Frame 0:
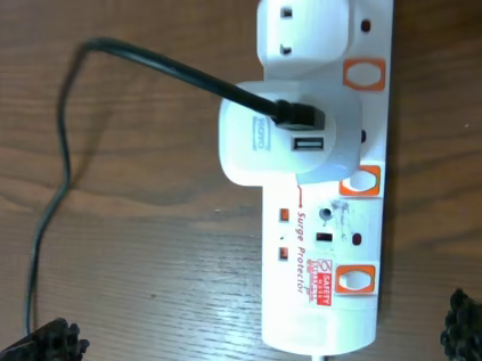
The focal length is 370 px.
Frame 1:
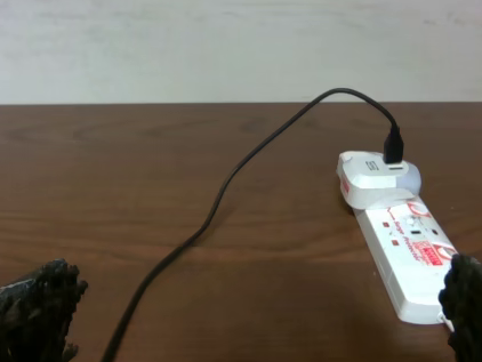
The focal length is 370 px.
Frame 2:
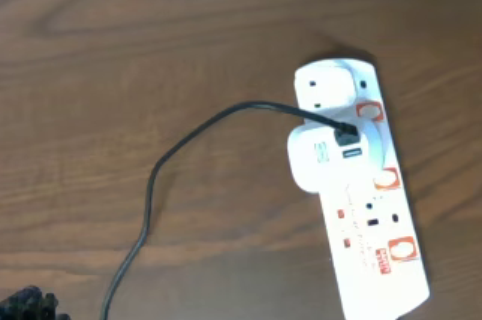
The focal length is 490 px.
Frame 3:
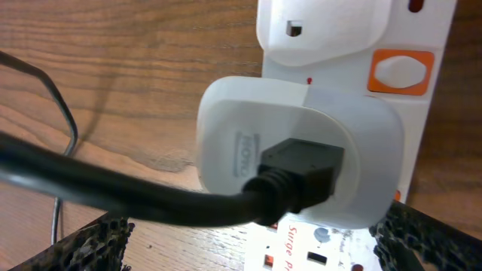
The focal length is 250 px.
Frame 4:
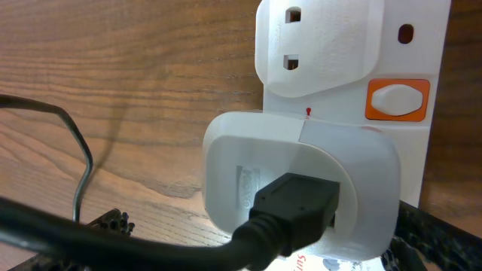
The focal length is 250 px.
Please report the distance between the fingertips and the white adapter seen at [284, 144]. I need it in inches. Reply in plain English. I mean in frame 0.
The fingertips are 3.9 inches from the white adapter seen at [284, 144].
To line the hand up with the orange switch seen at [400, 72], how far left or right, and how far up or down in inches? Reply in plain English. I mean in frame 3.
About 2.3 inches right and 2.2 inches up.
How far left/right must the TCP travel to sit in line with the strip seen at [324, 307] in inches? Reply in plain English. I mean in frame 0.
1.7 inches right, more or less.
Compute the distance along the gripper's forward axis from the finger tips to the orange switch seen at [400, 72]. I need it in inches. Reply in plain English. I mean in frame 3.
Around 0.7 inches forward.
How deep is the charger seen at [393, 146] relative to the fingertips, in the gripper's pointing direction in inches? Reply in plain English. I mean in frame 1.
Looks like 9.7 inches.
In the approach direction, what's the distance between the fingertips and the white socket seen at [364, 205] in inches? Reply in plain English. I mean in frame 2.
About 9.7 inches.
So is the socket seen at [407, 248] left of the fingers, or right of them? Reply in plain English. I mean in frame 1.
The answer is right.
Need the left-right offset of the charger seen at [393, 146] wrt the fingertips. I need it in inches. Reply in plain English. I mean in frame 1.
Maybe 5.1 inches right.
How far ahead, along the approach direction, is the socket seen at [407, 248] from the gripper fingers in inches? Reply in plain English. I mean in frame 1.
6.7 inches more.
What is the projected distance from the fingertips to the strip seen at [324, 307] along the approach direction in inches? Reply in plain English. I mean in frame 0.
3.6 inches forward.
